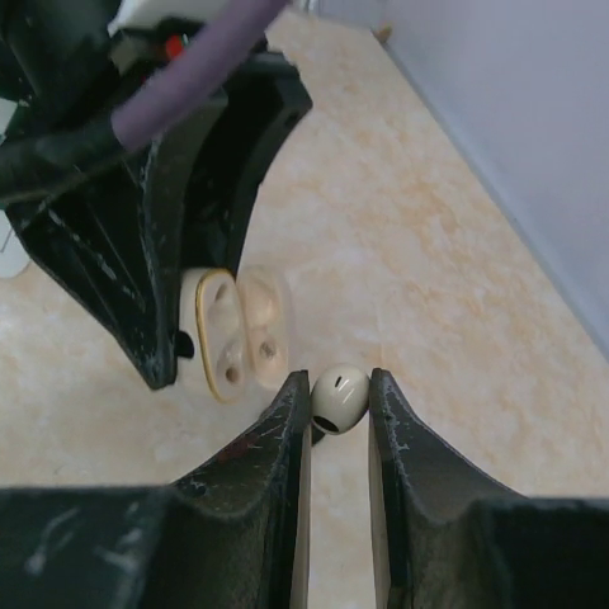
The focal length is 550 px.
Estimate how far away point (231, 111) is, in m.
0.200
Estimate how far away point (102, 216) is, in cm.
19.4
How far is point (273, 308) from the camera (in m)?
0.226
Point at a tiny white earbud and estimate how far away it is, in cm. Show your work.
Pixel: (341, 386)
Edge pixels: (340, 364), (340, 433)
Span in the image = 433 - 364 = 69 px
Real span ≈ 1.7 cm
Distance = focal length * real span / span in the image = 550 * 1.7 / 69 = 13.6 cm
